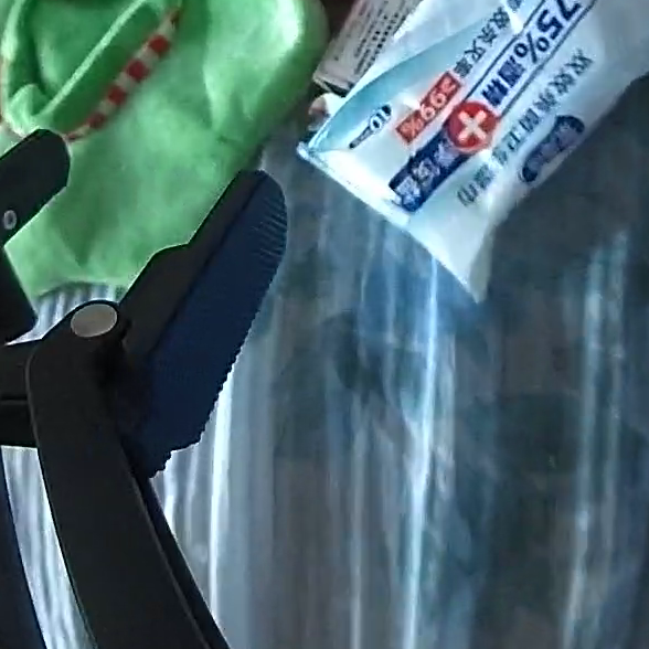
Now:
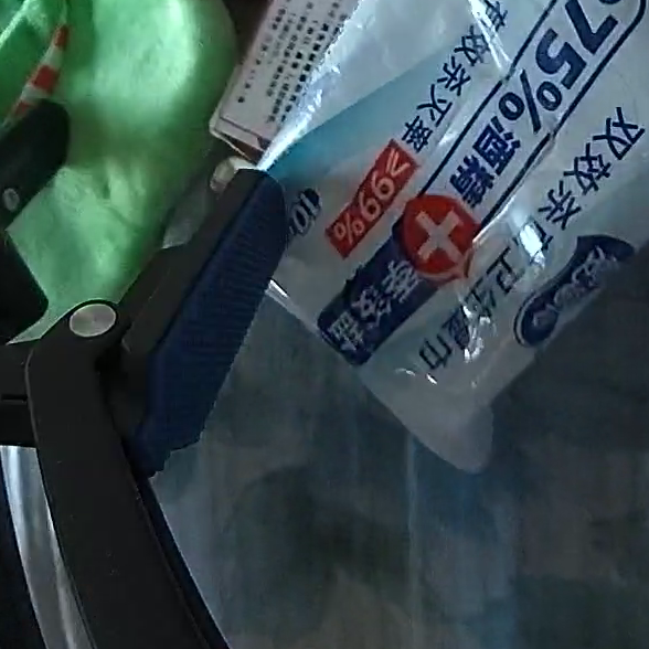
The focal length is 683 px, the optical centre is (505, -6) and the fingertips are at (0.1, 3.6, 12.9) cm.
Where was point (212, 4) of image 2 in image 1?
[312, 0]
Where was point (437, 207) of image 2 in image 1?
[473, 108]
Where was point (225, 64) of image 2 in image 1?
[321, 38]
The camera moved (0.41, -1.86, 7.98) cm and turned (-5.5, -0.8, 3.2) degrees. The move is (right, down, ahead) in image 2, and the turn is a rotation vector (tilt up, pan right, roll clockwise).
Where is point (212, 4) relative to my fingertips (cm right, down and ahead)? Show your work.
In image 1: (312, 0)
Lens distortion: too large to triangulate
Depth ≈ 14.4 cm
Right of the camera ≈ -6.6 cm
Down from the camera ≈ 0.2 cm
Offset = (right, down, depth) − fingertips = (-6.6, 0.2, 14.4) − (0.1, 3.6, 12.9) = (-6.7, -3.4, 1.5) cm
Between the fingers? no
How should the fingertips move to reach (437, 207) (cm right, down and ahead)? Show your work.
In image 1: (473, 108)
Lens distortion: small
Without the rotation = (473, 108) rotated by (5.5, 0.8, -3.2) degrees = (487, 43)
Parallax in y = 43 − 207 = -164 px
Pixels from centre = 43 − (-6) = 49 px
Depth = (focal length × move down − pixels from centre × move ahead) ÷ parallax = (683 × (-1.86) − 49 × 7.98) ÷ (-164) = (-1270.38 − 391.02) ÷ (-164) = -1661.4 ÷ (-164) = 10.1 cm
Right of the camera ≈ -1.0 cm
Down from the camera ≈ 3.3 cm
Offset = (right, down, depth) − fingertips = (-1.0, 3.3, 10.1) − (0.1, 3.6, 12.9) = (-1.1, -0.3, -2.8) cm
Between the fingers? maybe
